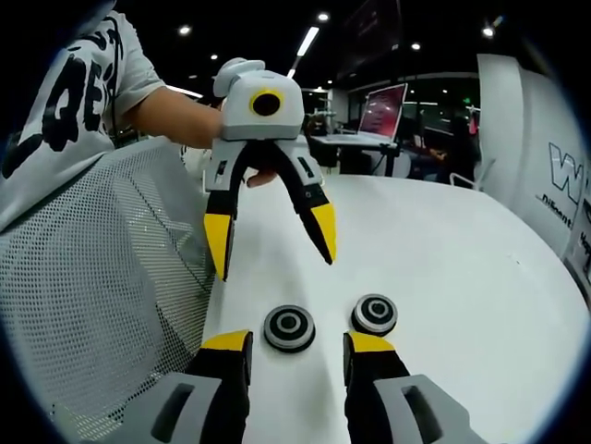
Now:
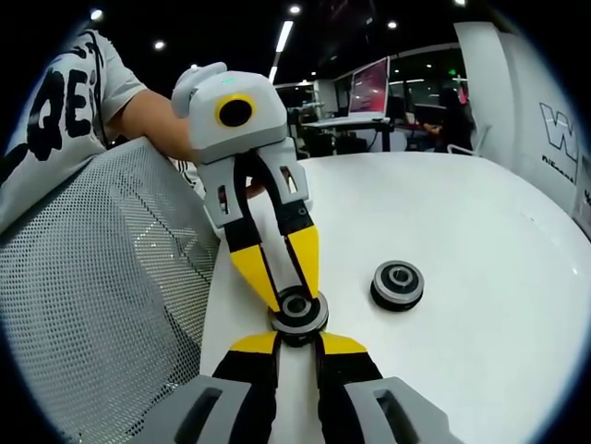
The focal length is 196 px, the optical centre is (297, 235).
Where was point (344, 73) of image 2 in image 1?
[360, 86]
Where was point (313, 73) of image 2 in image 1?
[329, 81]
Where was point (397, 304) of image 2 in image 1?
[372, 332]
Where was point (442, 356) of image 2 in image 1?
hidden
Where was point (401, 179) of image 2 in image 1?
[397, 210]
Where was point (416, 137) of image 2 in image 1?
[421, 161]
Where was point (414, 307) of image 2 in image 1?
[386, 335]
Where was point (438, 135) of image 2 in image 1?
[442, 162]
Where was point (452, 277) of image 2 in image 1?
[426, 312]
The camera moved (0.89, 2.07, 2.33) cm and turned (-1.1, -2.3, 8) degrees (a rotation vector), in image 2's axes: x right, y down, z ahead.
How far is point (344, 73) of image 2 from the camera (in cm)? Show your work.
Match in image 1: (360, 86)
Lens distortion: too large to triangulate
Estimated depth ≈ 310.7 cm
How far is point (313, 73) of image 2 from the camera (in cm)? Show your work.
Match in image 1: (329, 81)
Lens distortion: too large to triangulate
Estimated depth ≈ 320.1 cm
